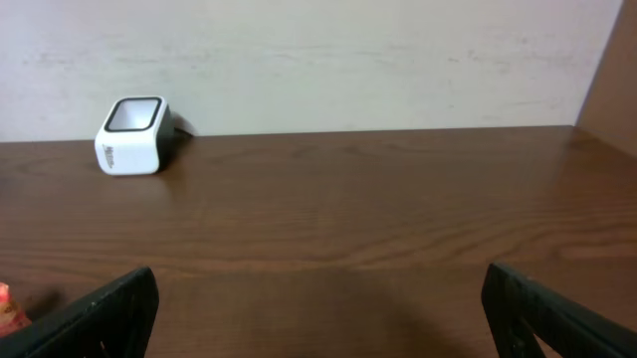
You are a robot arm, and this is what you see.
Query: What distance is pixel (106, 91) from the camera at, in millimeters?
Result: About 560mm.
Query: Camera-to-pixel (199, 277) range, in millimeters?
Result: It's about 311mm away.
Query: How far is pixel (223, 268) from me, looking through this camera, in millimeters?
Result: Roughly 322mm from the viewpoint.
Query: For this image, determine the depth of pixel (276, 185). I need it in millimeters.
Result: About 454mm.
Query: Would you say pixel (436, 203) or pixel (495, 143) is farther from the camera?
Result: Looks like pixel (495, 143).
Query: Work out how far pixel (299, 34) is from the camera's viewpoint. I need it in millimeters.
Result: Estimated at 534mm.
